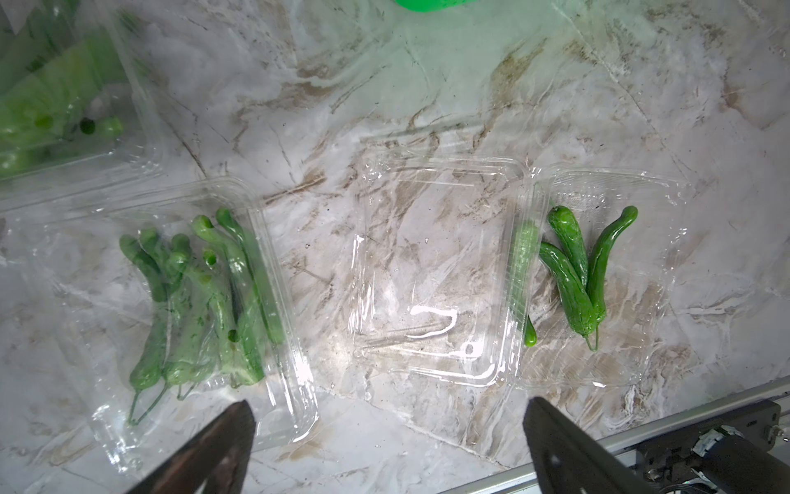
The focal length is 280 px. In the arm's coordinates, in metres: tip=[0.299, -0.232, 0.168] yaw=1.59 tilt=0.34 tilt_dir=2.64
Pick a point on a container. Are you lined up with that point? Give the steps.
Container: pixel (97, 290)
Spot straight below the gripper: (360, 283)
Gap right in the image ≈ -0.204 m
Gap up in the image ≈ 0.005 m (as if seen from straight overhead; perspective puts the point's pixel below the landing spot)
Image right, in the arm's axes = (cos(yaw), sin(yaw)) = (cos(1.59), sin(1.59)) = (-0.019, 1.000)
Image up, in the arm's axes = (-sin(yaw), cos(yaw)) = (-1.000, -0.019)
Move = gap right · image right + gap up · image up = -0.204 · (-0.019, 1.000) + 0.005 · (-1.000, -0.019) = (-0.001, -0.204) m
New position = tip + move = (0.299, -0.232) + (-0.001, -0.204) = (0.298, -0.436) m
Distance to move = √((-0.001)² + (-0.204)²) = 0.204 m
Lined up (within 0.02 m)? 0.204 ≥ 0.02, so no
